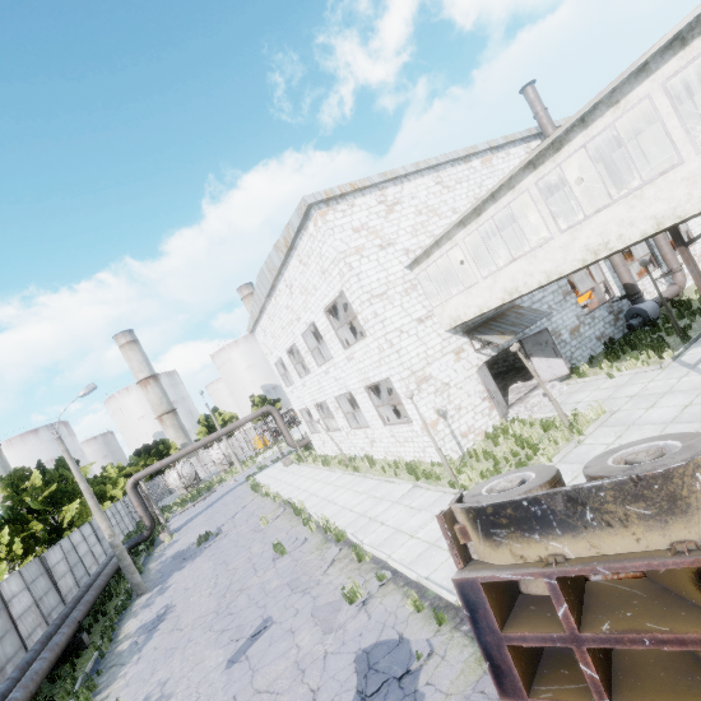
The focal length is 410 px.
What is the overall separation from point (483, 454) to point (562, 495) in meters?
10.2

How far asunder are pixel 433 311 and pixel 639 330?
1000cm

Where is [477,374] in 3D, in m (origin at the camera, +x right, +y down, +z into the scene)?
(5.00, 0.94, 15.76)

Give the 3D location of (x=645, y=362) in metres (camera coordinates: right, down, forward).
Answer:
(10.74, 0.46, 14.39)

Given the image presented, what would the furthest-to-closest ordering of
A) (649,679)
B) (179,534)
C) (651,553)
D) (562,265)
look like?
(179,534) > (562,265) > (649,679) > (651,553)

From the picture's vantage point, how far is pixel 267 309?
26.6 m

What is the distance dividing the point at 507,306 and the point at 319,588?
13355 mm

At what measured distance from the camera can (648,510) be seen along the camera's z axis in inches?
142

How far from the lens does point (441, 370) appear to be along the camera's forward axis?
15.9 m

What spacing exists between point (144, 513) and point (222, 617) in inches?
823

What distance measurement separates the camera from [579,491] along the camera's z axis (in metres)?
3.95

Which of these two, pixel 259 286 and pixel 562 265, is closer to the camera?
pixel 562 265

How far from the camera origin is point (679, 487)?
3473 millimetres

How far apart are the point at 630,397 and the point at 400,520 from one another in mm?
8286

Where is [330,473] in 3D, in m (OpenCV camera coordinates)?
(-1.11, 7.24, 23.74)

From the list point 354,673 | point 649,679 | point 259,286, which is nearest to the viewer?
point 649,679

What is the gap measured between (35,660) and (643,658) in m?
19.3

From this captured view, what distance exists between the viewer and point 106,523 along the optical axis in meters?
19.8

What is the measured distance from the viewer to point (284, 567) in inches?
542

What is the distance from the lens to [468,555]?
496 cm

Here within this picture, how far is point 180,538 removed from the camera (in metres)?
28.2

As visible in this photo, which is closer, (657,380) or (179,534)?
(657,380)

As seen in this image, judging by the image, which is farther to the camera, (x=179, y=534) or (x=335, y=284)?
(x=179, y=534)
